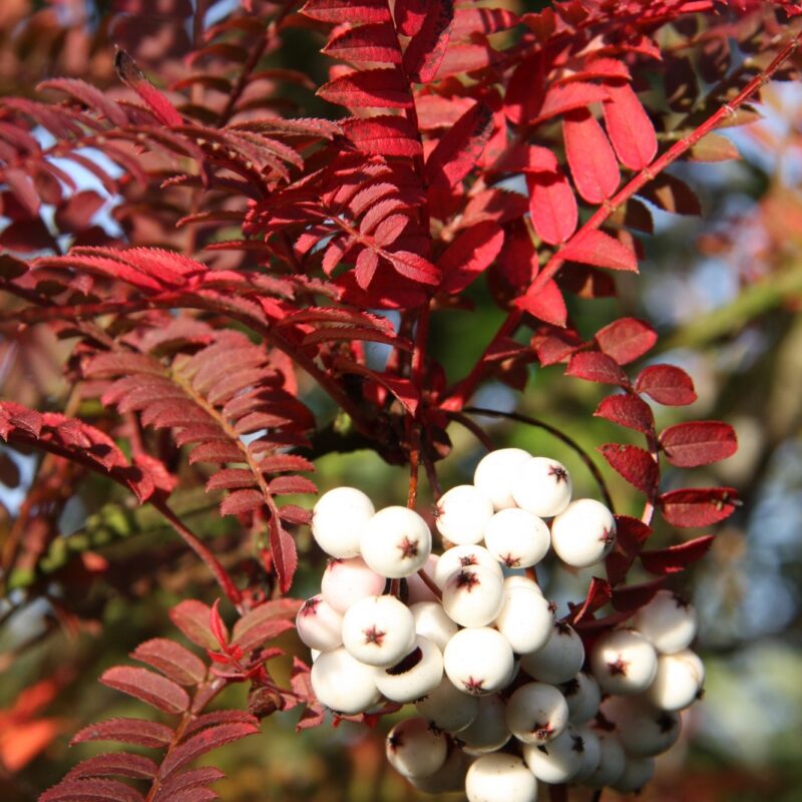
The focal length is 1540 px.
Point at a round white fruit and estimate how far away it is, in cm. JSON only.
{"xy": [396, 542], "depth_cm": 19.9}
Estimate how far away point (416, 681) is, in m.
0.201
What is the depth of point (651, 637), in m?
0.232
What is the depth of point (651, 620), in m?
0.232
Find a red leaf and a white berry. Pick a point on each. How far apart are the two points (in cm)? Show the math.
Red leaf: at (126, 733), depth ≈ 21.3 cm
White berry: at (378, 631), depth ≈ 19.7 cm
Gap across the image ≈ 3.9 cm
Depth gap = 21.3 - 19.7 = 1.6 cm
Total distance = sqrt(gap across the image^2 + depth gap^2) = sqrt(3.9^2 + 1.6^2) = 4.2 cm
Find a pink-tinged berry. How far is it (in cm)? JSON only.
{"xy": [341, 520], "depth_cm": 20.7}
